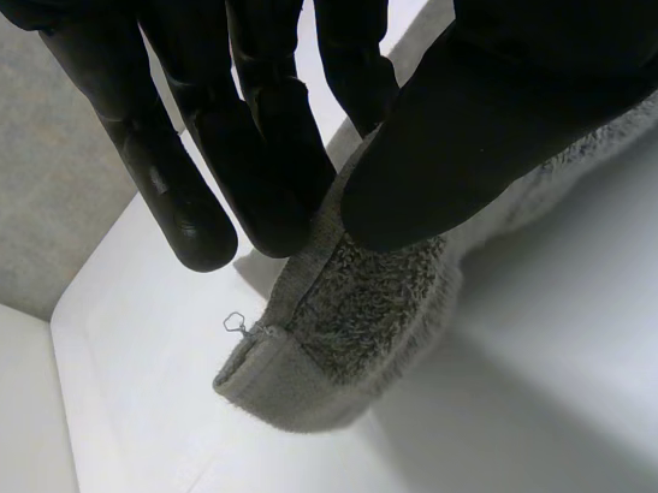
**Question:** Find which of the spot at pixel (x=101, y=287) and the spot at pixel (x=113, y=409) lies farther from the camera.
**Answer:** The spot at pixel (x=101, y=287).

**Question:** Find which of the spot at pixel (x=179, y=483) and the spot at pixel (x=49, y=477) lies farther from the camera.
**Answer:** The spot at pixel (x=49, y=477).

**Question:** Find which of the spot at pixel (x=111, y=241) and the spot at pixel (x=7, y=465) lies farther from the camera.
**Answer:** The spot at pixel (x=111, y=241).

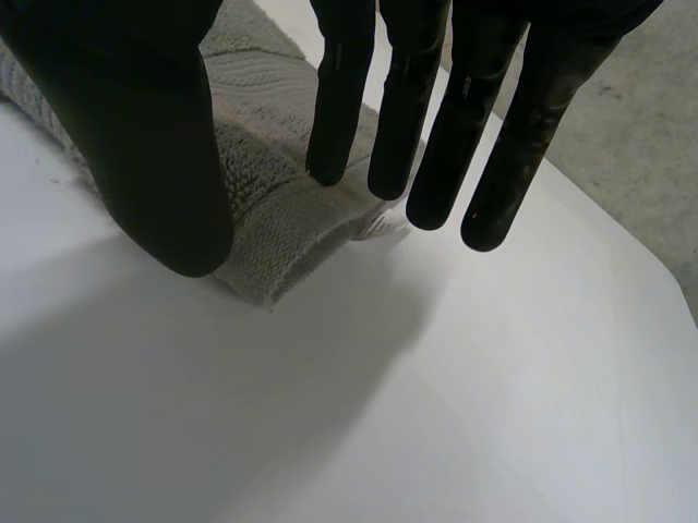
**Question:** Find which of the spot at pixel (x=544, y=344) and the spot at pixel (x=586, y=101) lies farther from the camera.
**Answer:** The spot at pixel (x=586, y=101).

**Question:** Find which of the spot at pixel (x=572, y=329) and the spot at pixel (x=338, y=275) lies farther from the camera.
**Answer:** The spot at pixel (x=572, y=329).

**Question:** Find which of the spot at pixel (x=310, y=471) and the spot at pixel (x=519, y=243) lies farther from the camera.
**Answer:** The spot at pixel (x=519, y=243).

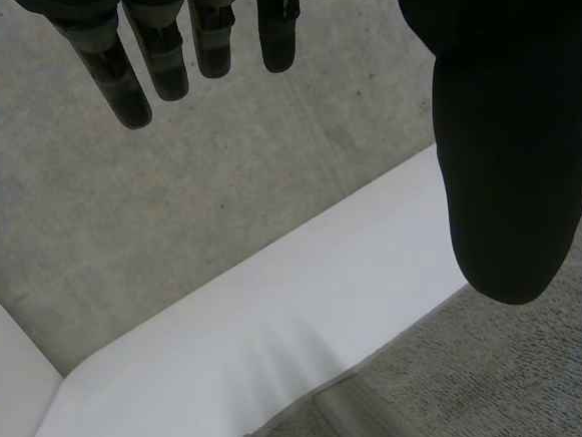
**Question:** Find which of the spot at pixel (x=67, y=94) and the spot at pixel (x=314, y=100) lies farther from the camera.
**Answer:** The spot at pixel (x=314, y=100).

**Question:** Find which of the spot at pixel (x=9, y=42) and the spot at pixel (x=404, y=174) lies farther from the camera.
**Answer:** The spot at pixel (x=404, y=174).

